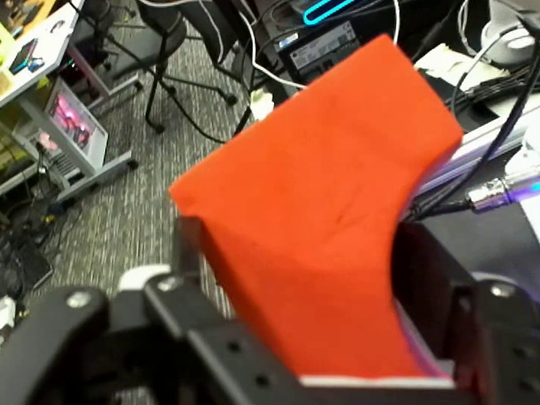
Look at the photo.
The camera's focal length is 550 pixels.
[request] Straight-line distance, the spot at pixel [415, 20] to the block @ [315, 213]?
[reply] 32.7 in
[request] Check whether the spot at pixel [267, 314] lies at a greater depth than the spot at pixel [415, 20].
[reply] no
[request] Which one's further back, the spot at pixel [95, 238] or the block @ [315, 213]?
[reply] the spot at pixel [95, 238]
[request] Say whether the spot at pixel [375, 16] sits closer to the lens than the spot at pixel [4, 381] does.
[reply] no
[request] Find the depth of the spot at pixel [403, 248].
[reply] 6.4 in
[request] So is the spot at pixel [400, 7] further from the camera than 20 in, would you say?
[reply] yes
